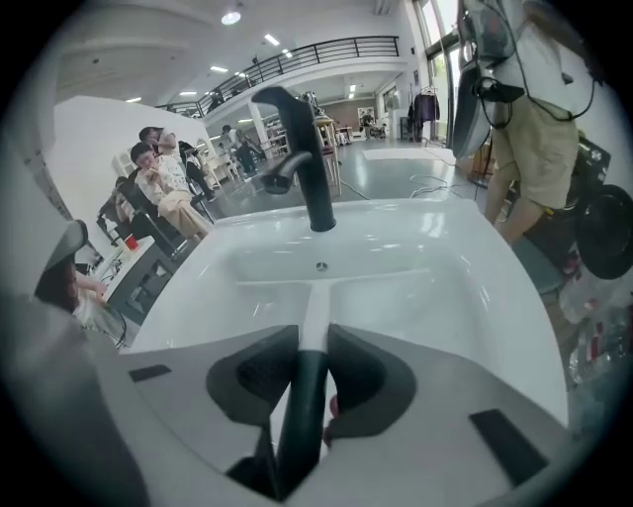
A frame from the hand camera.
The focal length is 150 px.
Question: How do the black metal faucet near <307, 167> and the point at <349, 189> compare, which is closer to the camera?
Answer: The black metal faucet near <307, 167>.

Question: Which object has the greater depth, the point at <199, 238> or the point at <404, 175>?
Answer: The point at <404, 175>.

Question: How far back from the lens is the point at <315, 206>?
Answer: Around 0.22 m.

Question: Looking at this photo, would you say the point at <290, 114> is nearer to the camera than the point at <350, 186>?
Answer: Yep.

Question: How far from the camera would you say the point at <436, 169> is?
Answer: Around 1.58 m.

Question: what is distance between the point at <199, 238> and the black metal faucet near <307, 167>
Answer: Around 1.33 m.

